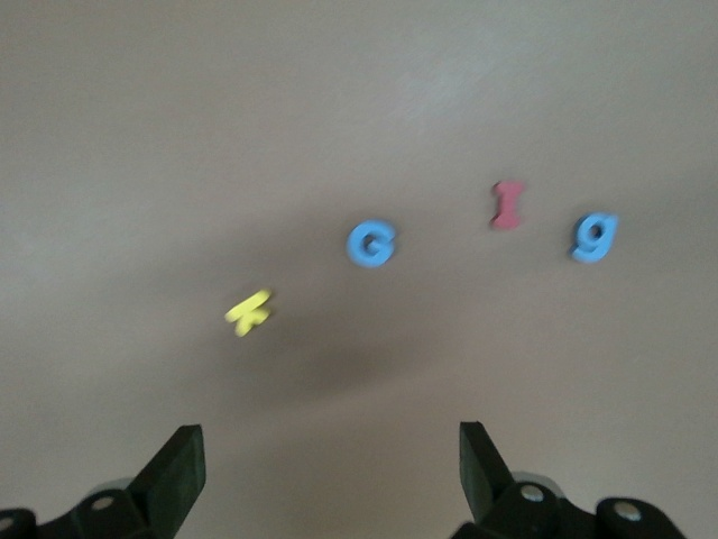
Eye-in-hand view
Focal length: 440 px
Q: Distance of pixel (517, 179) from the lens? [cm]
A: Maybe 29.6 cm.
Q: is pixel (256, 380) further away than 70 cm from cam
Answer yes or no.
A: no
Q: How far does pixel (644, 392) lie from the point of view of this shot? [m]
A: I'd estimate 0.330 m.
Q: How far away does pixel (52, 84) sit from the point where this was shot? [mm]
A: I'd estimate 297 mm.
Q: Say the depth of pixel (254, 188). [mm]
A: Approximately 308 mm.
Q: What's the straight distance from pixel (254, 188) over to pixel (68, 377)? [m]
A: About 0.226 m, straight-line.
